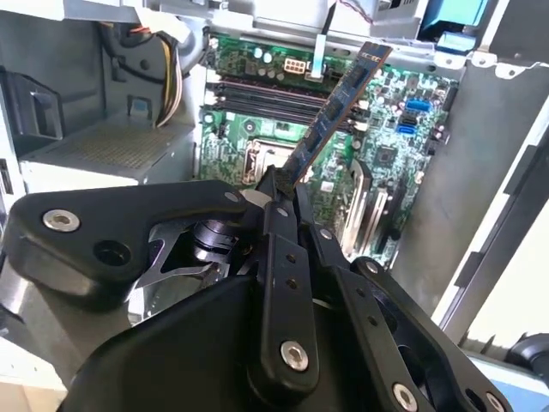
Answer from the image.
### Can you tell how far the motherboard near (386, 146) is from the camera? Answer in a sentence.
Its depth is about 14.0 in.

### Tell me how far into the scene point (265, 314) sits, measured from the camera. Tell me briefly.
2.8 in from the camera.

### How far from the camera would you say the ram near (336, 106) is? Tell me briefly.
Roughly 5.8 in from the viewpoint.

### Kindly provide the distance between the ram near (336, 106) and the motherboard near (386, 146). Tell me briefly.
roughly 8.9 in

